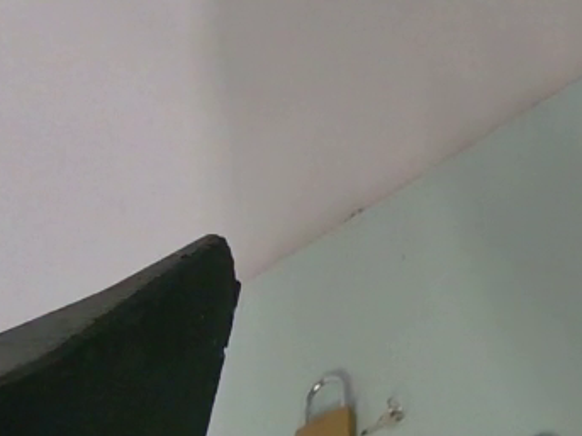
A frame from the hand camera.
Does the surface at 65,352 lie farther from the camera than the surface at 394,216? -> Nope.
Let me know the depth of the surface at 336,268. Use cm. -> 88.5 cm.
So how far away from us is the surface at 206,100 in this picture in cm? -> 85.2 cm.
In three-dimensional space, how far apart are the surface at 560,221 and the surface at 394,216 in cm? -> 23.5 cm.
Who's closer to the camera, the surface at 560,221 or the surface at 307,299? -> The surface at 560,221.
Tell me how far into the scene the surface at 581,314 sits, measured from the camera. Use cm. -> 59.9 cm.
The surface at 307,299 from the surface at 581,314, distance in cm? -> 36.7 cm.
